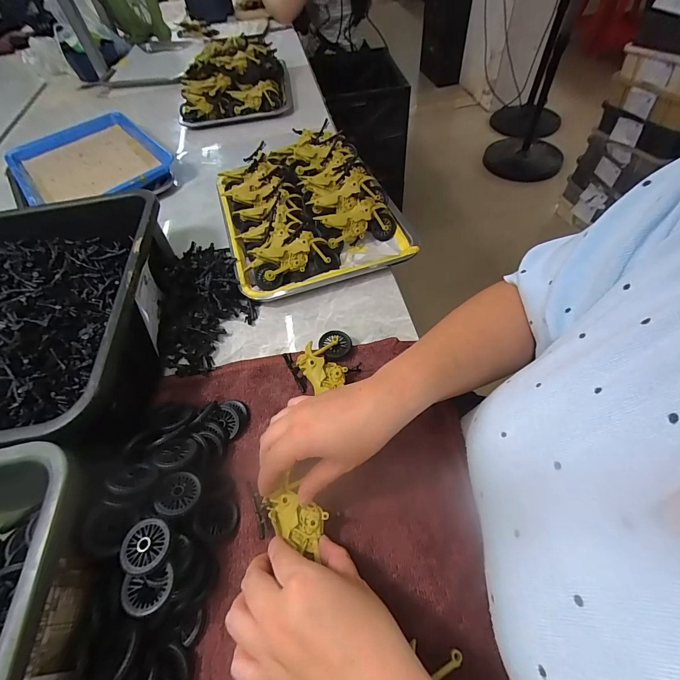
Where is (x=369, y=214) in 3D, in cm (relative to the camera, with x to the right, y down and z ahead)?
(4.2, -18.0, 49.6)

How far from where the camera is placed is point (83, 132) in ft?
2.637

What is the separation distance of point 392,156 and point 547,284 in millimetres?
1272

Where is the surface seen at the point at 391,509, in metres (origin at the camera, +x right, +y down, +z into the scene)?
(0.046, 0.150, 0.307)

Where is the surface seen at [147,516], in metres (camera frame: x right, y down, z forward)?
(-0.155, 0.142, 0.279)

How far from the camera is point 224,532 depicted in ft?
0.993

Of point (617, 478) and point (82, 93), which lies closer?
point (617, 478)

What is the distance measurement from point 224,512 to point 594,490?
0.921 ft

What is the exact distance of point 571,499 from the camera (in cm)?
19.3

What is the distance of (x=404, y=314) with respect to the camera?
17.45 inches

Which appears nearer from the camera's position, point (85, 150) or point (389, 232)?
point (389, 232)

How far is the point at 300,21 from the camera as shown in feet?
4.767

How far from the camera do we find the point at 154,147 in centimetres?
69.5

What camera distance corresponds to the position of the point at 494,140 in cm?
223.6

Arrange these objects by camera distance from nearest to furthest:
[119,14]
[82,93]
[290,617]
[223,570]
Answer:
[290,617] < [223,570] < [82,93] < [119,14]

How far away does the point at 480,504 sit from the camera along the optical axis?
0.256m

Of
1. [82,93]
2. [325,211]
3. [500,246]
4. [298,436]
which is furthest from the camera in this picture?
[500,246]

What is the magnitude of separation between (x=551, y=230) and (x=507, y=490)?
6.757ft

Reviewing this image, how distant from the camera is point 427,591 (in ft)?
0.885

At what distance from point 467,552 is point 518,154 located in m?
2.445

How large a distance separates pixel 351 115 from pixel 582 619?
139.2cm

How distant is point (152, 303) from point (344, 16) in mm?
1645

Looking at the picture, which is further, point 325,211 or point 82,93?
point 82,93
